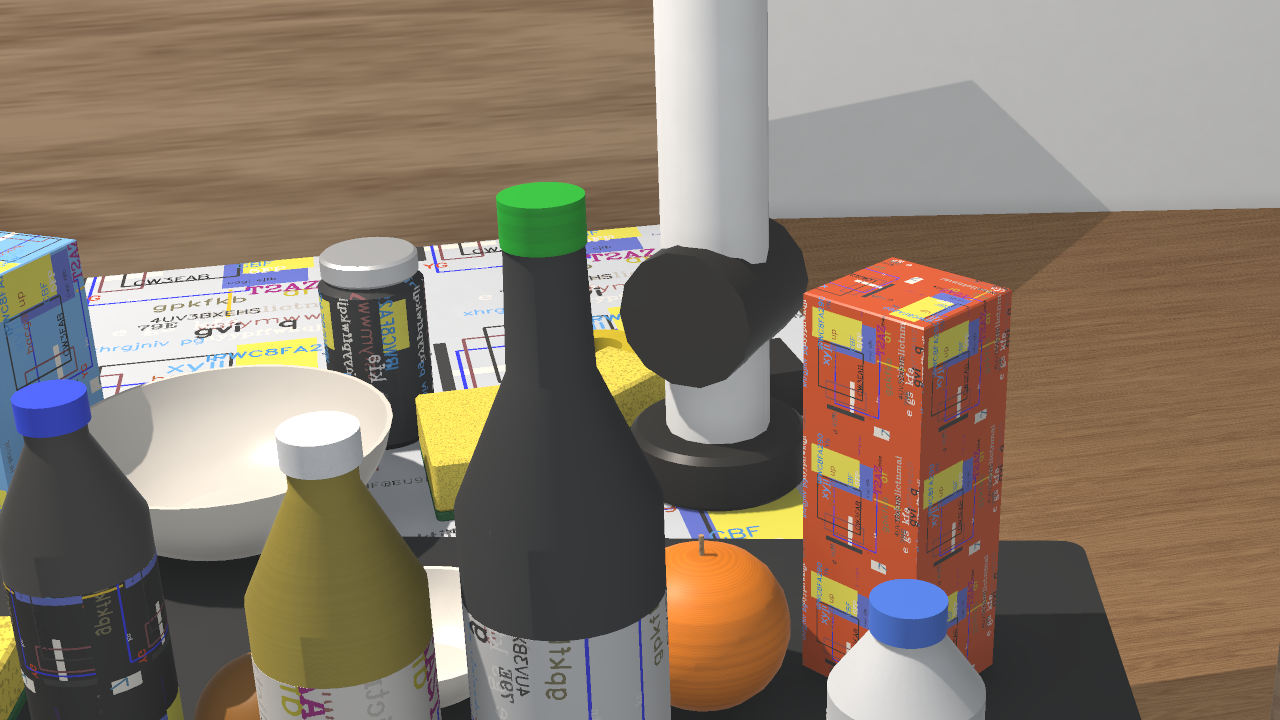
[request] Give the depth of the bottle at pixel (559, 502) relative to the camera.
[reply] 23 in
[request] Out of the jar at pixel (378, 323) and the box at pixel (902, 450), which is closer in?
[reply] the box
[request] Give me the depth of the bowl at pixel (224, 448).
[reply] 42 in
[request] What distance is there between the box at pixel (902, 450) and the spot at (102, 591)?
[reply] 14 in
[request] Camera distance of the spot at (102, 591)?
[reply] 28 in
[request] Is the spot at (532, 346) out past 10 in from the camera?
[reply] yes
[request] Need depth of the spot at (343, 206) from the camera.
[reply] 57 in
